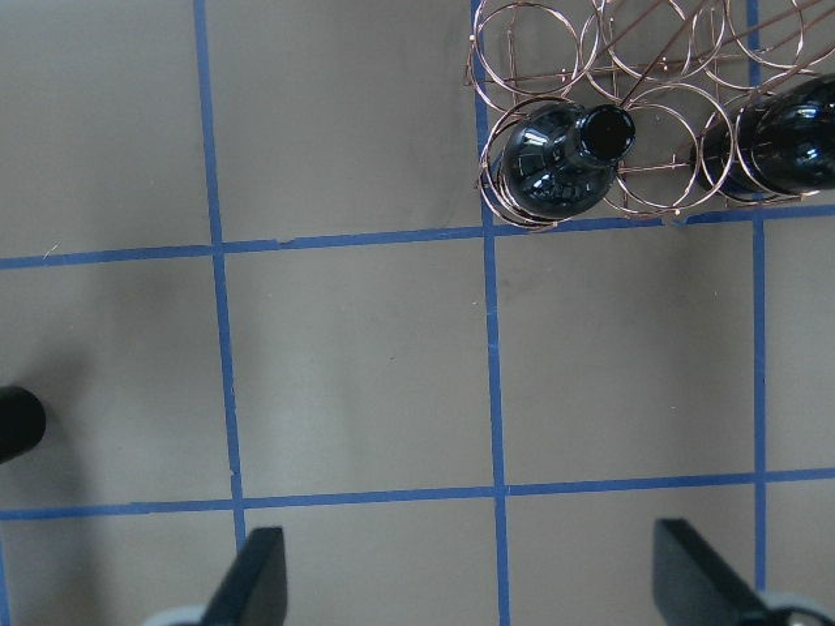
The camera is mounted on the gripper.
**Question:** Please say if the bottle at x=557, y=162 is on the left or right of the tool.
**Answer:** Right.

**Question:** How far away along the pointing direction is the bottle at x=557, y=162 from the gripper fingertips? (in millimeters)
**Answer:** ~198 mm.

**Question:** The bottle at x=557, y=162: how far above or below the gripper axis, as the wrist camera sees it? (in millimeters)
**Answer:** 127 mm up.

